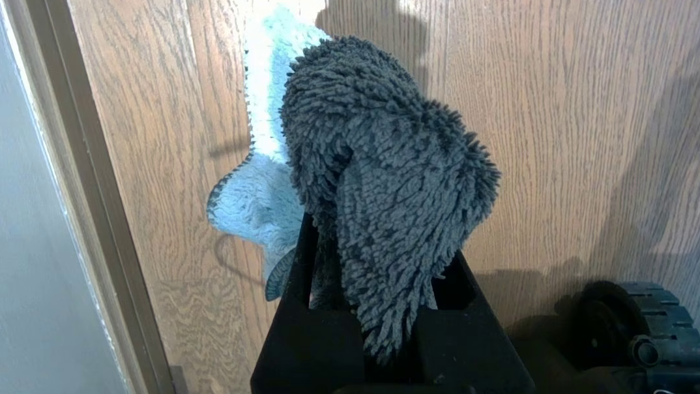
**Question:** Estimate the distance from the camera to the base wheel at pixel (631, 325).
**Answer:** 477 millimeters

**Question:** Depth of the skirting strip at pixel (84, 176) from the viewer?
**Answer:** 464 millimeters

**Question:** Say whether the spot at pixel (518, 236) sits closer to the lens than the spot at pixel (674, 19) does. Return a boolean.
**Answer:** false

**Question:** From this vantage point, how far off is the floor at pixel (566, 122)?
**Answer:** 494 millimeters

**Question:** Work out how far the spot at pixel (675, 348) is from the camera's viewpoint.
**Answer:** 437 millimeters

**Question:** depth from camera for the spot at pixel (146, 211)
**Answer:** 538 millimeters

**Question:** What's the spatial distance between the floor at pixel (566, 122) and the skirting strip at pixel (84, 176)?
**Answer:** 549 millimeters

**Question:** The base wheel at pixel (631, 325) from the spot at pixel (146, 211), distance?
**Answer:** 590 millimeters

